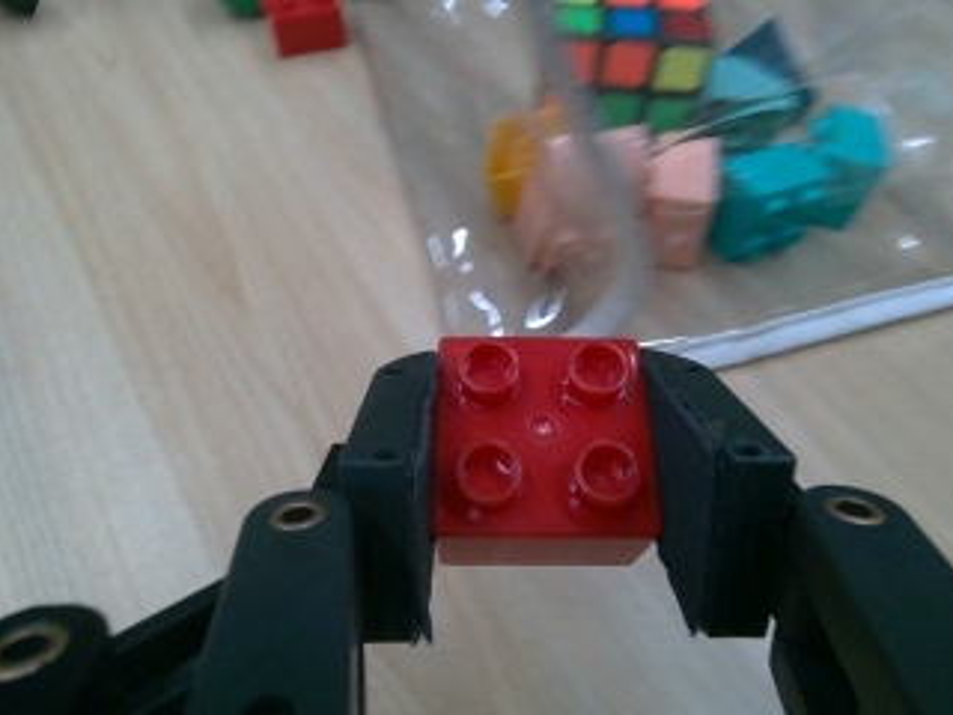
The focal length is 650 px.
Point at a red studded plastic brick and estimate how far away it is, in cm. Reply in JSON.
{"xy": [543, 478], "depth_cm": 8.8}
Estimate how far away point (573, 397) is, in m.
0.094
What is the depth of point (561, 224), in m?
0.205
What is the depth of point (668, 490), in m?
0.083
